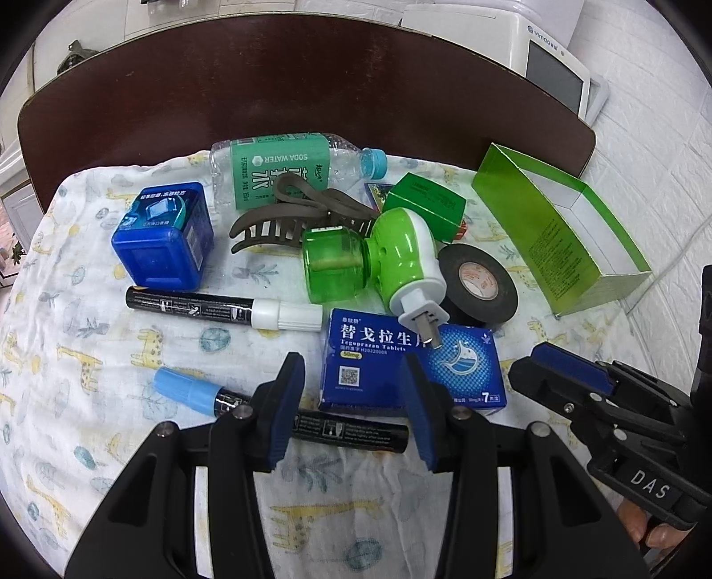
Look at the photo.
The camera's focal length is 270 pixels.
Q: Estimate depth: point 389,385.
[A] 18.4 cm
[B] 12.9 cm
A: [B] 12.9 cm
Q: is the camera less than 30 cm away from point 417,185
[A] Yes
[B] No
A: [A] Yes
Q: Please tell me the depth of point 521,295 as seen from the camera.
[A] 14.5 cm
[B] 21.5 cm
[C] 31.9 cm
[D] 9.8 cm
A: [B] 21.5 cm
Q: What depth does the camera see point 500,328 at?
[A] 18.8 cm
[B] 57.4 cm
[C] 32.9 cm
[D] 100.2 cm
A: [A] 18.8 cm
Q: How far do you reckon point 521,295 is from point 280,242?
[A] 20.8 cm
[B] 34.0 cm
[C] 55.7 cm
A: [A] 20.8 cm
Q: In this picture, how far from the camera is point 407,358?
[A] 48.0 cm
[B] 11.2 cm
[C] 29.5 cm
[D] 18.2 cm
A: [B] 11.2 cm
